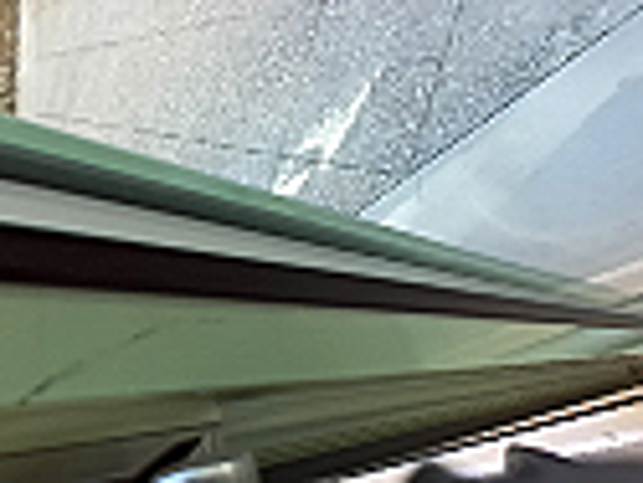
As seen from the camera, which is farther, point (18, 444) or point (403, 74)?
point (403, 74)

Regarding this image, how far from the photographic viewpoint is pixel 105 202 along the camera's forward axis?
0.515 feet

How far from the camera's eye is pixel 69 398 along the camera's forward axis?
5.94 inches

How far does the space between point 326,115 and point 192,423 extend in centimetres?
129.8

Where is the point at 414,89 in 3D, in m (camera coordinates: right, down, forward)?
(0.236, -0.392, 1.210)

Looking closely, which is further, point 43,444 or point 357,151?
point 357,151

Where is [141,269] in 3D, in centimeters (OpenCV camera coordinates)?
(-5.8, 0.9, 14.6)

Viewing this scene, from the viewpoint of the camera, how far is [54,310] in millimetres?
131

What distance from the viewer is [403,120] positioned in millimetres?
1234

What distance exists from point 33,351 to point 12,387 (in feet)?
0.04

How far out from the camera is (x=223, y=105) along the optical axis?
169.4 cm

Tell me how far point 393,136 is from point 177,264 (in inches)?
45.91

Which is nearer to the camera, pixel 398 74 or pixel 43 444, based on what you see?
pixel 43 444

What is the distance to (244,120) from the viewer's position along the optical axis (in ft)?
5.30

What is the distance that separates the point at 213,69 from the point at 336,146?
0.70 meters

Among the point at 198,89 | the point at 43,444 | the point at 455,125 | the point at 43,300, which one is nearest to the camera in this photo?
the point at 43,300

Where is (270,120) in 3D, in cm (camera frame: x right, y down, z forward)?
(-17.3, -40.5, 154.5)

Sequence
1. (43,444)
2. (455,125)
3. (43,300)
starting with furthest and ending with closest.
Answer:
(455,125) → (43,444) → (43,300)

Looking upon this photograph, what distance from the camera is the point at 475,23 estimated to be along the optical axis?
1.10 m

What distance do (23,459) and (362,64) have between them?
1320 millimetres

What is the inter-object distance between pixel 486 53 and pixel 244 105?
32.98 inches

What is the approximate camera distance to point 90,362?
0.15m

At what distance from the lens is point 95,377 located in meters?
0.15
